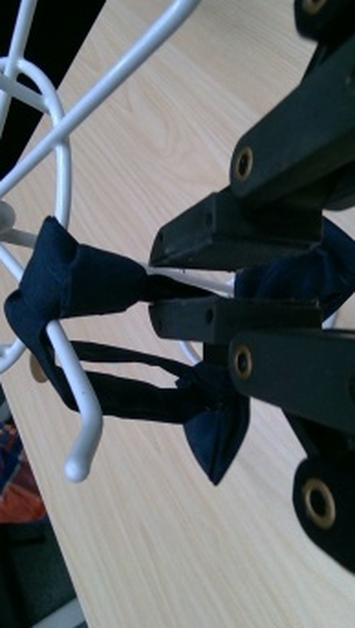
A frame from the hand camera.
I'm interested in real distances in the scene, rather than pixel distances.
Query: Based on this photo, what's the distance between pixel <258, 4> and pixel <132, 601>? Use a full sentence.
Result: As the crow flies, pixel <258, 4> to pixel <132, 601> is 501 millimeters.
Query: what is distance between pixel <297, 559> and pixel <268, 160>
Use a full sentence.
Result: Between pixel <297, 559> and pixel <268, 160>, the distance is 268 millimeters.
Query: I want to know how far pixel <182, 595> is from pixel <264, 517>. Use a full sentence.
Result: Pixel <182, 595> and pixel <264, 517> sit about 103 millimeters from each other.
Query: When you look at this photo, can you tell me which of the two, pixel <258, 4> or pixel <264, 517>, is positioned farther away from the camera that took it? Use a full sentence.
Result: Given pixel <258, 4> and pixel <264, 517>, the farther one from the lens is pixel <258, 4>.
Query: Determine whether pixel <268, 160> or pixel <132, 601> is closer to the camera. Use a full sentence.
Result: From the camera's viewpoint, the closer of pixel <268, 160> and pixel <132, 601> is pixel <268, 160>.
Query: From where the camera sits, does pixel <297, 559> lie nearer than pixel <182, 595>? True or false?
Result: true
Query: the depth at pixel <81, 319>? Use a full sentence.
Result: The camera is separated from pixel <81, 319> by 409 millimeters.
